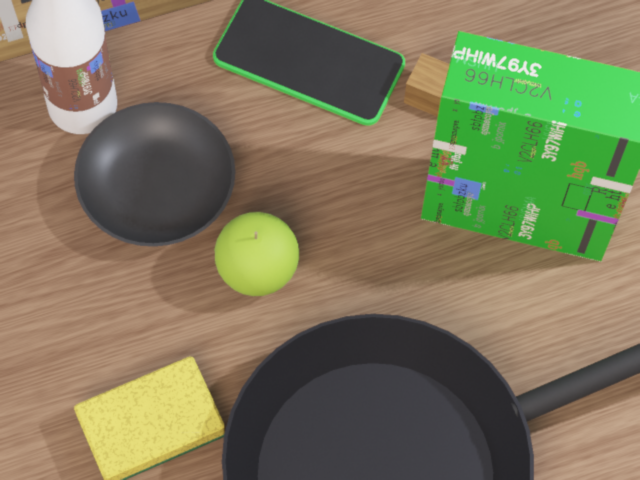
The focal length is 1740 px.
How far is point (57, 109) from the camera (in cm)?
146.3
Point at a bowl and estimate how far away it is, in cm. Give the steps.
Pixel: (154, 174)
Edges: (74, 174), (234, 174)
Apparent size = 234 − 74 = 160 px
True size ≈ 13.3 cm
Distance = focal length × true size / apparent size = 1740 × 13.3 / 160 = 144.6 cm
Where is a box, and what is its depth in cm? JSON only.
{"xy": [534, 146], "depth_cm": 130.3}
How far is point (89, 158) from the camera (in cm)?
146.3
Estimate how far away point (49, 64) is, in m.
1.390
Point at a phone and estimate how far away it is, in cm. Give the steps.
Pixel: (309, 60)
Edges: (227, 27), (391, 92)
Apparent size = √((391 − 227)² + (92 − 27)²) = 176 px
True size ≈ 15.7 cm
Distance = focal length × true size / apparent size = 1740 × 15.7 / 176 = 155.2 cm
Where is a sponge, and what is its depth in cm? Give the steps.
Pixel: (150, 420)
Edges: (90, 446), (210, 395)
Apparent size = √((210 − 90)² + (446 − 395)²) = 130 px
True size ≈ 10.1 cm
Distance = focal length × true size / apparent size = 1740 × 10.1 / 130 = 135.2 cm
